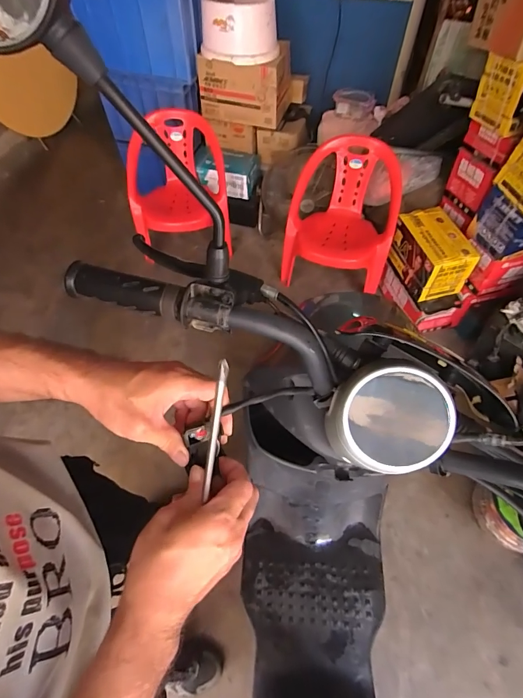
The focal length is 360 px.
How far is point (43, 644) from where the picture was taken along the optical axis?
27.1 cm

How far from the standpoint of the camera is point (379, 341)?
420 mm

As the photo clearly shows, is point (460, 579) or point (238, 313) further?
point (460, 579)

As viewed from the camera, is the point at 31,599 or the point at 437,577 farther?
the point at 437,577

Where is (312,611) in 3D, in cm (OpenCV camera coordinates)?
(12.5, 64.6, 89.6)

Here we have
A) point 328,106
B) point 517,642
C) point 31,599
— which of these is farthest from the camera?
point 328,106

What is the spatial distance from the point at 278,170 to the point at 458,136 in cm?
87.7

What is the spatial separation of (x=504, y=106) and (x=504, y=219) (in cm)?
37.9

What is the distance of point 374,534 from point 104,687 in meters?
0.902

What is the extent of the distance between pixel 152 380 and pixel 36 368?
0.099m

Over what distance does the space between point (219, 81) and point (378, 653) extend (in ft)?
7.512

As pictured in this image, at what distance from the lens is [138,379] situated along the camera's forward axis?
32.8 cm

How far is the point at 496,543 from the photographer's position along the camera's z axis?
1.237m

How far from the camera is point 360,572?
94.2 cm

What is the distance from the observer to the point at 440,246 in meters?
1.491

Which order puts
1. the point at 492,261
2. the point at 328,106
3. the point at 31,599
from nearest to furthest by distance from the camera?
the point at 31,599, the point at 492,261, the point at 328,106

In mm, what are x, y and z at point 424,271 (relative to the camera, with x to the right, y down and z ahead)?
(667, -319, 1492)

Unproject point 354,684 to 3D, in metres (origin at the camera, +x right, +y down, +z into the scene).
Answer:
(0.207, 0.743, 0.807)

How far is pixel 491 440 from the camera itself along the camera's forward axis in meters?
0.350

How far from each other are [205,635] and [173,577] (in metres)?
1.083

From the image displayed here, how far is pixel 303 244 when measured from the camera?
5.586 feet

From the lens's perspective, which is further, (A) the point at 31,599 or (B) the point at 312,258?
(B) the point at 312,258

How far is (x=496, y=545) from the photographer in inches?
48.75
